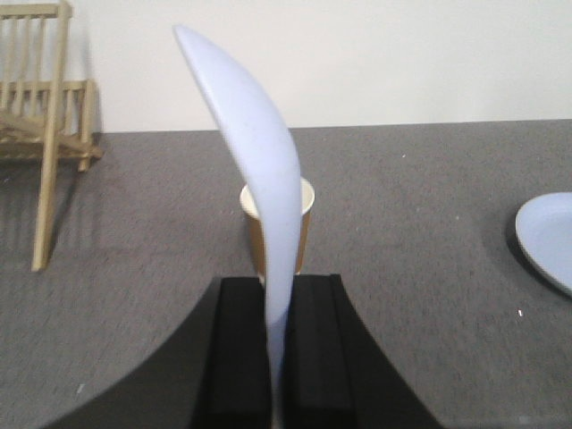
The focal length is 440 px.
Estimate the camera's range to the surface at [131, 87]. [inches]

~33.4in

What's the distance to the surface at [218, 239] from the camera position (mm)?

~653mm

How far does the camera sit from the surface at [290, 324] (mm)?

~100mm

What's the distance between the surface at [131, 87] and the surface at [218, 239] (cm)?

~38.6cm

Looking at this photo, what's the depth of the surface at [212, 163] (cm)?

~81.0cm

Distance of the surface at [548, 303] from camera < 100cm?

yes

